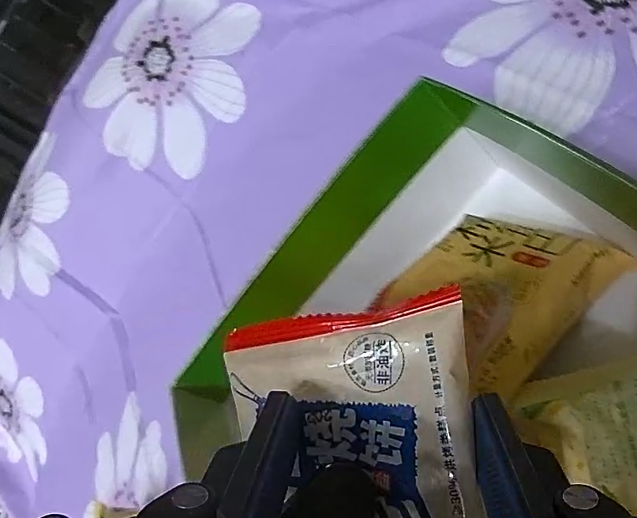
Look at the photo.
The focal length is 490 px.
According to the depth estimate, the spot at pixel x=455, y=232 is 0.193 m from the camera.
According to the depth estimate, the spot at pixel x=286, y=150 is 0.415 m from the camera.
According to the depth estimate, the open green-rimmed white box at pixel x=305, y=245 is 0.225 m from the camera.
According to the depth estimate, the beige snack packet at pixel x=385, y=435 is 0.113 m from the camera.
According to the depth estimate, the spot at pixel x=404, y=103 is 0.202 m from the camera.
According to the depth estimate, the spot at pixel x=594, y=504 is 0.066 m from the camera.
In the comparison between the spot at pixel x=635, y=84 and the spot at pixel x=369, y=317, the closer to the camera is the spot at pixel x=369, y=317.
